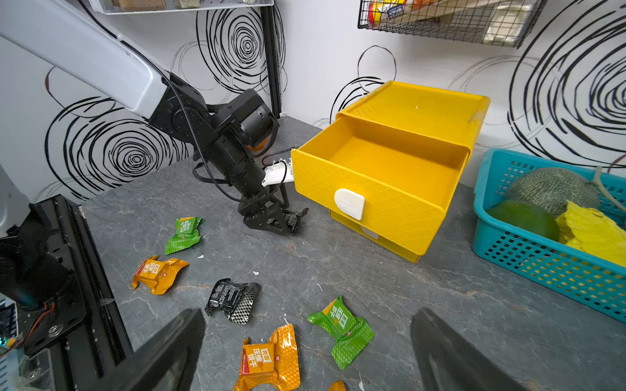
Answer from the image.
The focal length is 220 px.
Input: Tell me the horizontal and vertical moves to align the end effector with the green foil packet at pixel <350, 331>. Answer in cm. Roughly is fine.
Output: right: 6 cm, down: 21 cm
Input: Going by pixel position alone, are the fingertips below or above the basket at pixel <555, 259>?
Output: below
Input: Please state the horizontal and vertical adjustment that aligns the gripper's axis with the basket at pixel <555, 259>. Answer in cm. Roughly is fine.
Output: right: 36 cm, down: 13 cm
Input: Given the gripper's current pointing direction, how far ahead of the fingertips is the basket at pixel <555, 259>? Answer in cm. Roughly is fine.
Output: 19 cm
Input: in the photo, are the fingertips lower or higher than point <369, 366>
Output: higher
